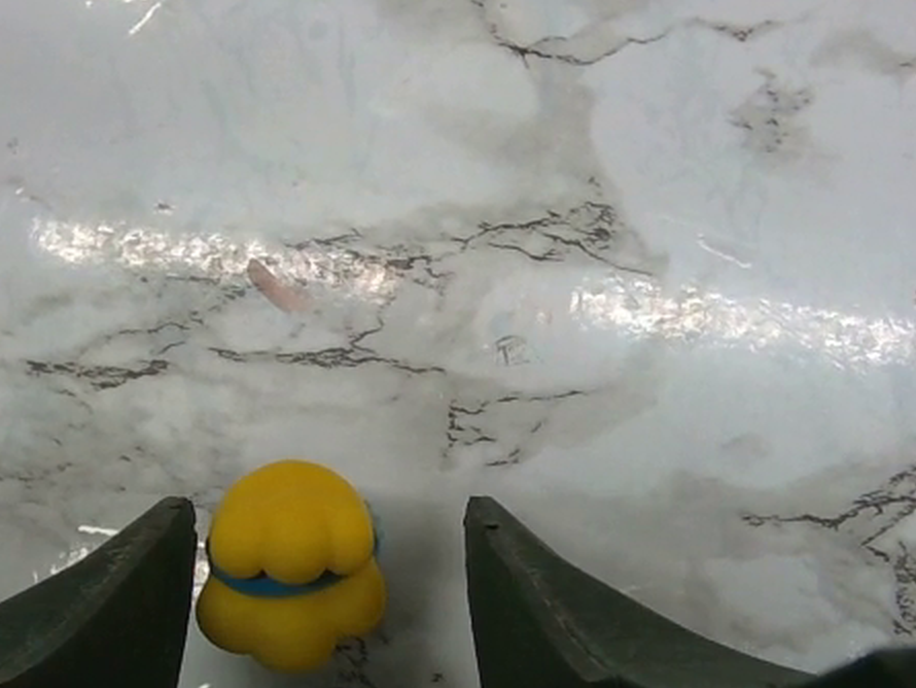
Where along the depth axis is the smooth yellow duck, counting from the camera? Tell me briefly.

Depth: 0.118 metres.

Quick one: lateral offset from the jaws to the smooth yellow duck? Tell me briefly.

Close to 0.004 metres left.

